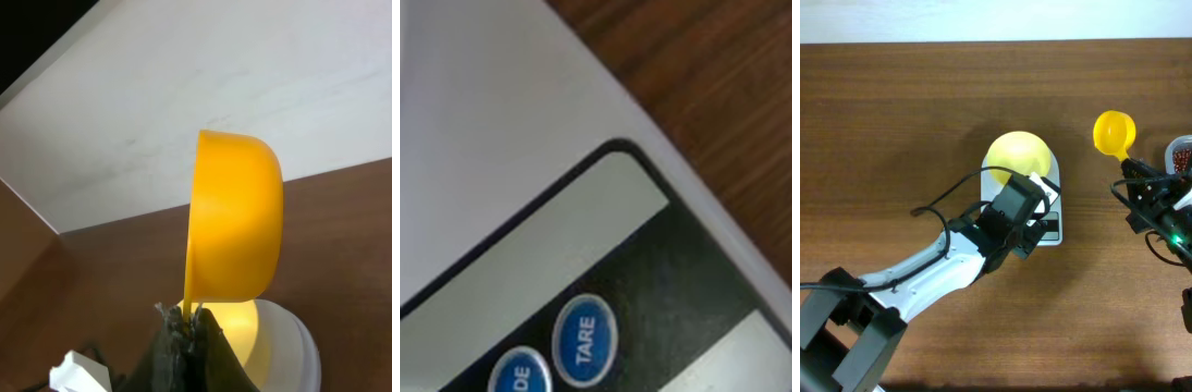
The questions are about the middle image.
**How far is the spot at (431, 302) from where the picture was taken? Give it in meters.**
0.121m

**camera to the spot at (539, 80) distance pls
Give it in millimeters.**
131mm

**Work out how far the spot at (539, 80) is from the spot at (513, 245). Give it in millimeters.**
30mm

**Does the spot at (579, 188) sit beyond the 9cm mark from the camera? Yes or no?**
Yes

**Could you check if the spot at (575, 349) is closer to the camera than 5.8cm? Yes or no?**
No

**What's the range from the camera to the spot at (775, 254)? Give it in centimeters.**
15.5cm

